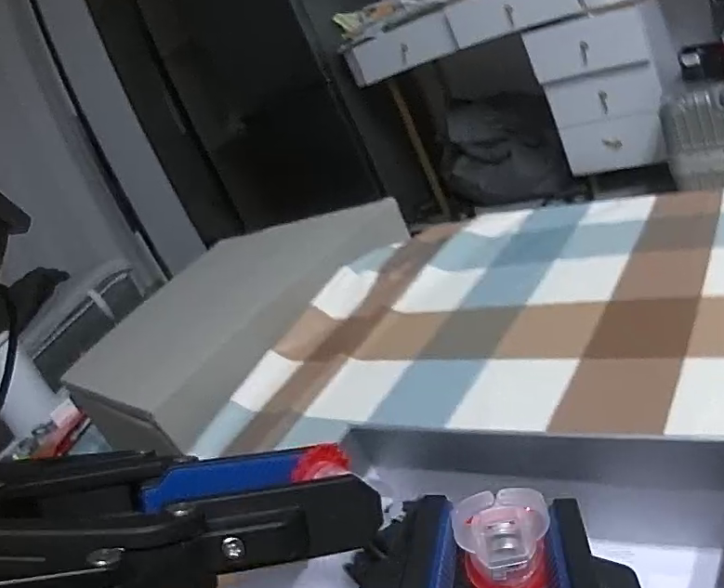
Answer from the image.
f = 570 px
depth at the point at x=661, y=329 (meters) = 0.30
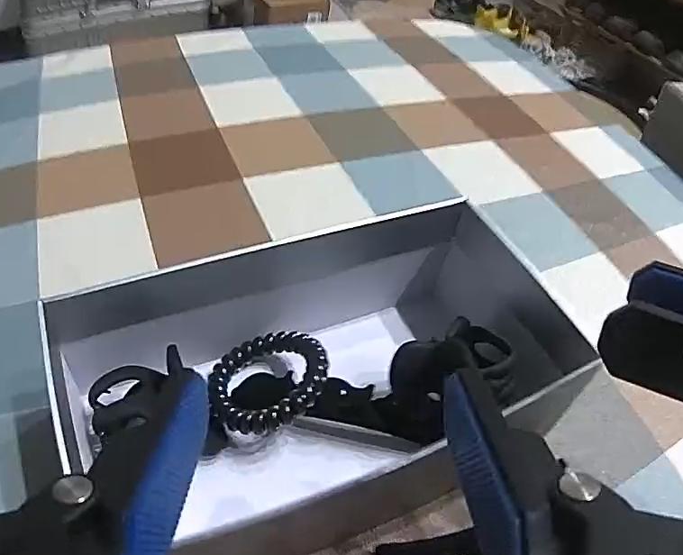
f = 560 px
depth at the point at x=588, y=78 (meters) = 1.38
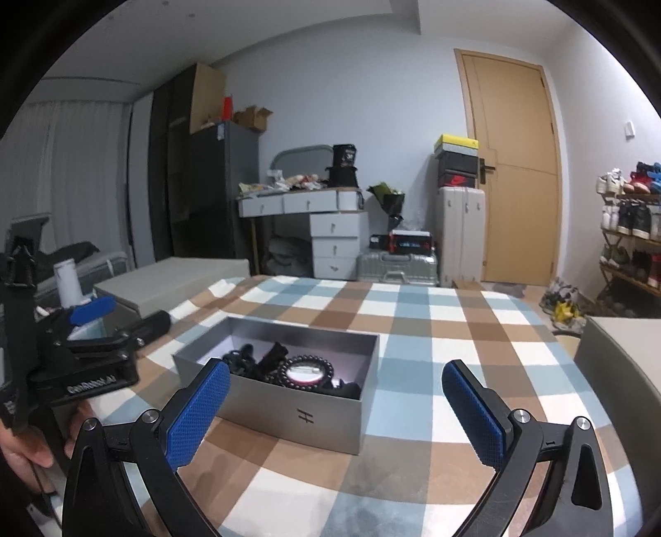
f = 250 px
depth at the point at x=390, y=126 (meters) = 1.74
